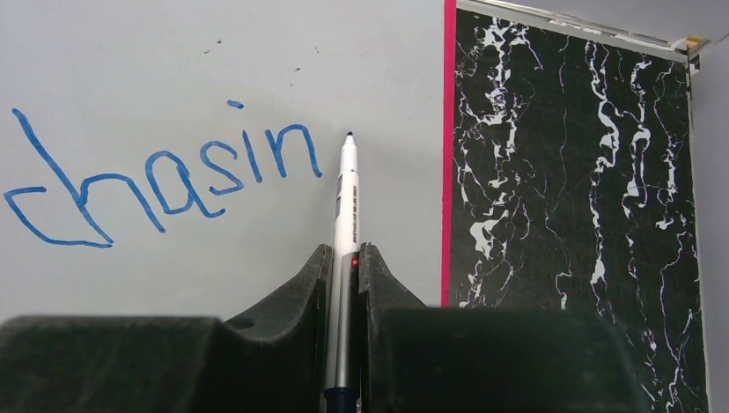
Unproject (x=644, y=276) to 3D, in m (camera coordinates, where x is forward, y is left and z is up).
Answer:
(0.386, -0.288, -0.072)

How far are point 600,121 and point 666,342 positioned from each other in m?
0.244

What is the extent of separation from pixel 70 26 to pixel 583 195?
441 mm

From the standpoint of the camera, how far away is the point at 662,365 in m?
0.360

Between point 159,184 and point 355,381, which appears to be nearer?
point 355,381

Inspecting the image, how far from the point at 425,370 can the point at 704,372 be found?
0.484 m

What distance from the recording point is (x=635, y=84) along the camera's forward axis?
45.9cm

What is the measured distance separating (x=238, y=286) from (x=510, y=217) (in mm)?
281

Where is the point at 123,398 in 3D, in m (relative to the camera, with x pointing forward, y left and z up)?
(0.030, 0.019, -0.015)

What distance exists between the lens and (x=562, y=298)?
0.373 meters

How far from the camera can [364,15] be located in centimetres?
16.6

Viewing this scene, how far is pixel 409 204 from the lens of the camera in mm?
236

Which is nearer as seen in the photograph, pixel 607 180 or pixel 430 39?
pixel 430 39

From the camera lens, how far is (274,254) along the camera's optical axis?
22.9 cm

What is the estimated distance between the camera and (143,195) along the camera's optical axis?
0.185 metres

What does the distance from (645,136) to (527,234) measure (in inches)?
7.84

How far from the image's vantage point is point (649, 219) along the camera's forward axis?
0.406 metres

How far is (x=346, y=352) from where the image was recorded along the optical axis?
10.2cm

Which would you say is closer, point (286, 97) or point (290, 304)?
point (290, 304)

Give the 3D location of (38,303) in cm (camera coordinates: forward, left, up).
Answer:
(20.3, 17.5, -5.2)

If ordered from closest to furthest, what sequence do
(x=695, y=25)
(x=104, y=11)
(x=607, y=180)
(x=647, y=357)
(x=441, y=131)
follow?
(x=104, y=11)
(x=441, y=131)
(x=647, y=357)
(x=607, y=180)
(x=695, y=25)

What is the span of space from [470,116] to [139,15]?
1.153 ft

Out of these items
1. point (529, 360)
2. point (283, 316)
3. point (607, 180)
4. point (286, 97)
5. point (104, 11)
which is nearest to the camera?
point (529, 360)
